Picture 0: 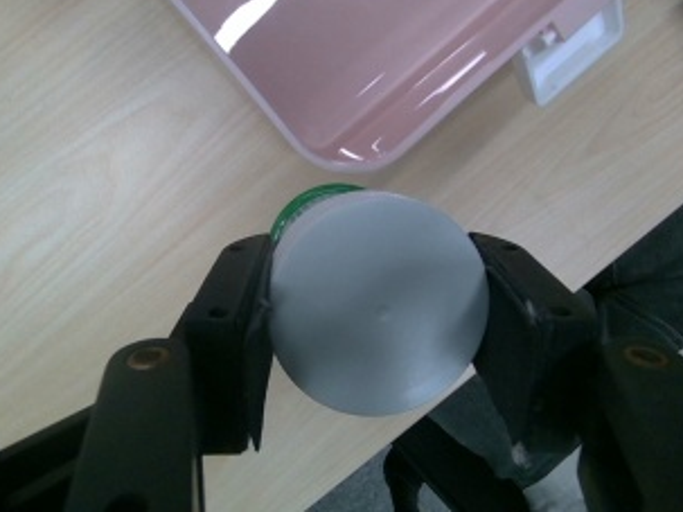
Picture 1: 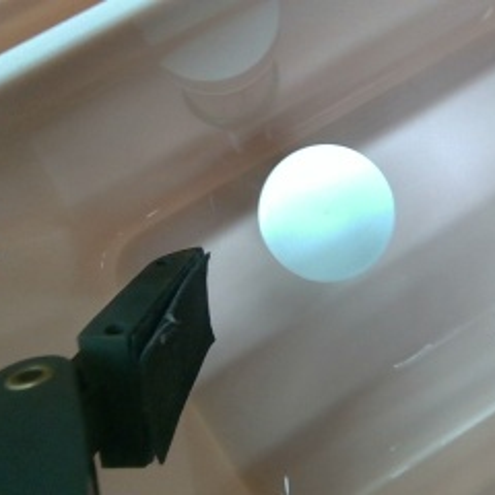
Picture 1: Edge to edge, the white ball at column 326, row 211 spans 40 mm.
